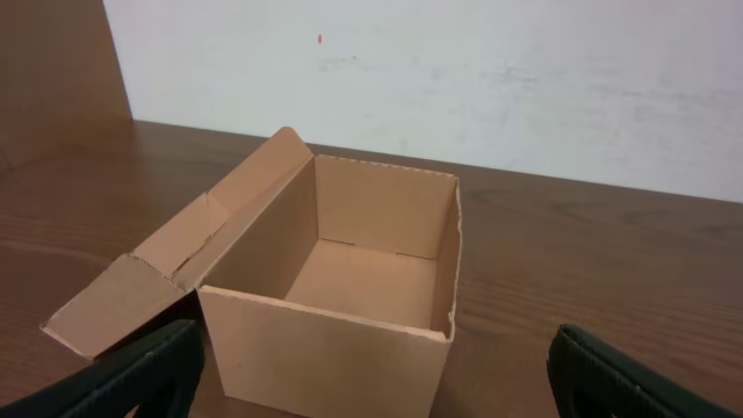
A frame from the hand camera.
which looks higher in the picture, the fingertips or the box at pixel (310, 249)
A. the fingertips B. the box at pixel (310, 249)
B
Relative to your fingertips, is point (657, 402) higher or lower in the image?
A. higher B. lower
B
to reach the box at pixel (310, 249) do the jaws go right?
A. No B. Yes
A
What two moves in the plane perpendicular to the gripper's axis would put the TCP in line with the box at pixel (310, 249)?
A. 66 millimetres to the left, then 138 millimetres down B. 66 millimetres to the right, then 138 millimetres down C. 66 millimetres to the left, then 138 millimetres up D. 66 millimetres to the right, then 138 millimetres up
A
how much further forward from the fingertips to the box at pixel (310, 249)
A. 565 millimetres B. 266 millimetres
B
